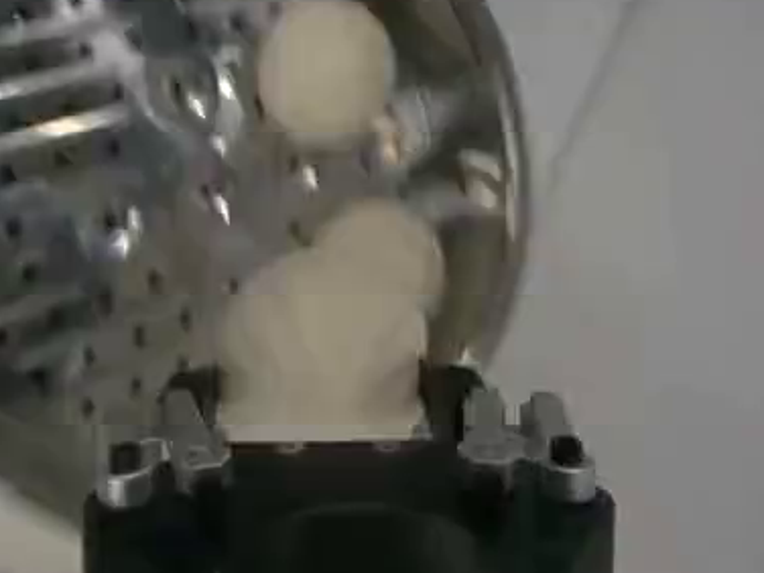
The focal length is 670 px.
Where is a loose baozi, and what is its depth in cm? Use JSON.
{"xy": [326, 61], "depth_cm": 31.5}
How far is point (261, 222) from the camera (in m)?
0.35
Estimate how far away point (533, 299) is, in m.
0.57
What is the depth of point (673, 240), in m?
0.49
